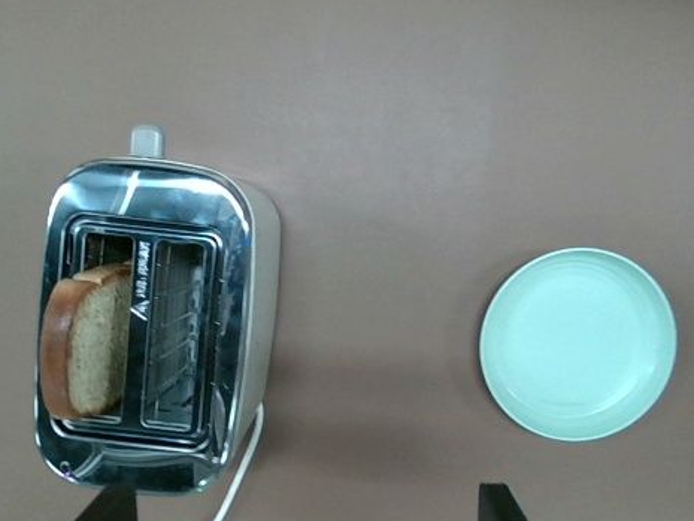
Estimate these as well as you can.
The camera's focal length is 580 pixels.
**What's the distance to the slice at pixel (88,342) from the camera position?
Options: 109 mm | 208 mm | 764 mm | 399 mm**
399 mm

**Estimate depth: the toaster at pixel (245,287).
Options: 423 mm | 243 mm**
423 mm

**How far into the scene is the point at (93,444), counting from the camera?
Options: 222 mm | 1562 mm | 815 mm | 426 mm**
426 mm

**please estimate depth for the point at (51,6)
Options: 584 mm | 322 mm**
584 mm

